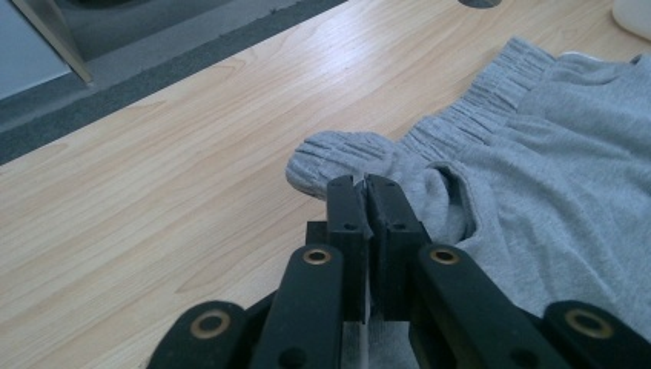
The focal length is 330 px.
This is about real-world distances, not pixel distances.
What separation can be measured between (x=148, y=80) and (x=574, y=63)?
1.301 meters

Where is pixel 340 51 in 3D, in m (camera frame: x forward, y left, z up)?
(0.319, -0.013, 0.127)

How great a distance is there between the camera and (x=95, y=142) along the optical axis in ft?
0.902

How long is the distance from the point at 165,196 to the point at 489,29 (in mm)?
331

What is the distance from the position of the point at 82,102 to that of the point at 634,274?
1.463 metres

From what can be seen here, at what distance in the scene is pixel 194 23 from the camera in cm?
137.3

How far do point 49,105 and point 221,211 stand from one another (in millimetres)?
1332

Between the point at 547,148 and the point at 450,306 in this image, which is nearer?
the point at 450,306

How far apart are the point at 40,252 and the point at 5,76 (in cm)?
123.9

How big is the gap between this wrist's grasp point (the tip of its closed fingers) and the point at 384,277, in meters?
0.035

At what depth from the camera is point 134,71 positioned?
1237 millimetres

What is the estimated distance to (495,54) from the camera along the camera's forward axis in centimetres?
30.5

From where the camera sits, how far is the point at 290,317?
0.183 feet

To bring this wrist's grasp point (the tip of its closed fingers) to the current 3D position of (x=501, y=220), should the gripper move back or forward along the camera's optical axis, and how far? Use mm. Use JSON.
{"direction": "forward", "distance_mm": 83}

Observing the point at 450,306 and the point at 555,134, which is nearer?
the point at 450,306

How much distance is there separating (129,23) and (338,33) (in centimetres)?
145.6

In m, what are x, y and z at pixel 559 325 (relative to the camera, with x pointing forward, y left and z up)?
(0.056, -0.039, -0.024)

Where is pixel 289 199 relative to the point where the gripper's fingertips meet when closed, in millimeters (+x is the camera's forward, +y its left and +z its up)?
(124, 36, -3)

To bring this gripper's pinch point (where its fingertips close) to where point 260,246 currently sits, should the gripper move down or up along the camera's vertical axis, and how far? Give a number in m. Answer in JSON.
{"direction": "down", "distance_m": 0.034}

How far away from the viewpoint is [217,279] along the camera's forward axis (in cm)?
21.0

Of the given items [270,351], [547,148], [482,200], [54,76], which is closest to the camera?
[270,351]

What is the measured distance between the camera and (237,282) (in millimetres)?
208

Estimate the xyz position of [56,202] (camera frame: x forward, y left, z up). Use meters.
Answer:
(0.246, 0.202, -0.013)

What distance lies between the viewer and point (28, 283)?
0.705ft

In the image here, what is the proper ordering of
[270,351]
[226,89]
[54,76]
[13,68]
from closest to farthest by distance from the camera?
[270,351] → [226,89] → [13,68] → [54,76]

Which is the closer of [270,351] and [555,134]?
[270,351]

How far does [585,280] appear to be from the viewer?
17.4cm
